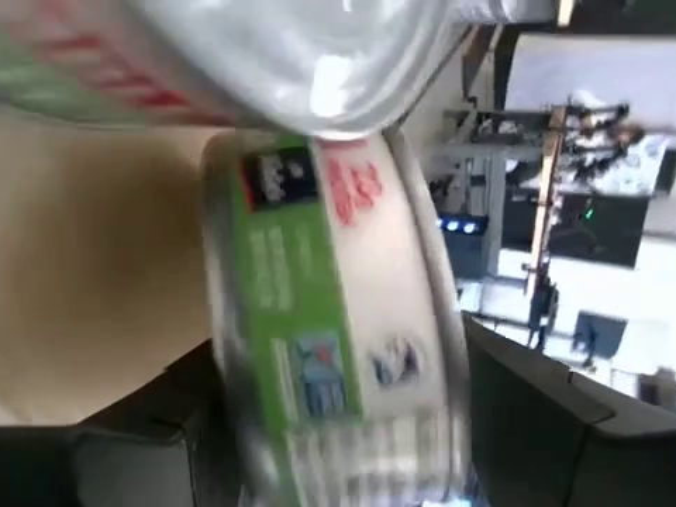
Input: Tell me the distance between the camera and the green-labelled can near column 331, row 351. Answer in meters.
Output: 0.07m.
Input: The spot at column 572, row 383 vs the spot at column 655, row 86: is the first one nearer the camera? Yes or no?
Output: Yes.
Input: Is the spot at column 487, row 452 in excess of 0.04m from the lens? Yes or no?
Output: Yes.
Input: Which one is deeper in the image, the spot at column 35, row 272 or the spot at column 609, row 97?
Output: The spot at column 609, row 97.
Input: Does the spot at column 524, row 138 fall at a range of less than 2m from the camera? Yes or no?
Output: No.
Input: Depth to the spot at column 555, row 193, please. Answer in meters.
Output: 3.38m.
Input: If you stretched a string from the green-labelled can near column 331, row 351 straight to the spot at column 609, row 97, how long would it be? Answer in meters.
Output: 3.90m.
